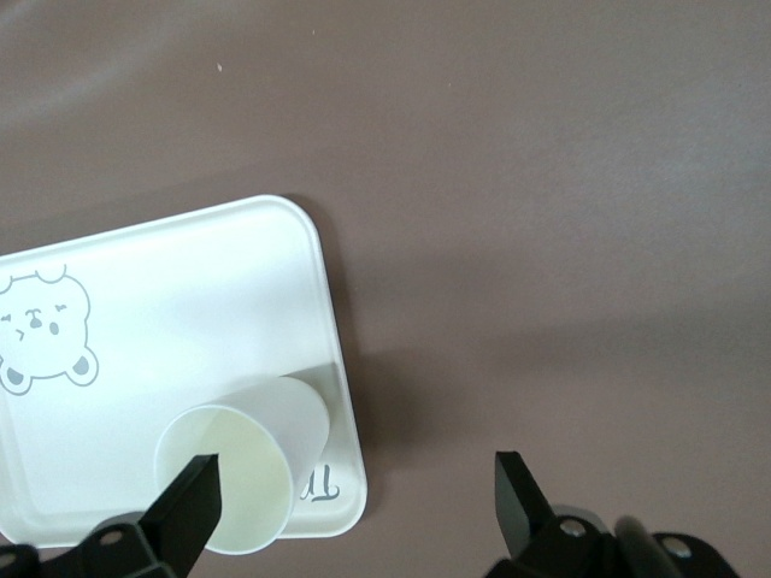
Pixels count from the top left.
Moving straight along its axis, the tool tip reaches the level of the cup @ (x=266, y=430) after 5.5 cm.
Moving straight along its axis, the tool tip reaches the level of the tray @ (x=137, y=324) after 16.3 cm.
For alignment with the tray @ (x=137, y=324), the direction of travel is left.
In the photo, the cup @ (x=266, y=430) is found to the left of the gripper.
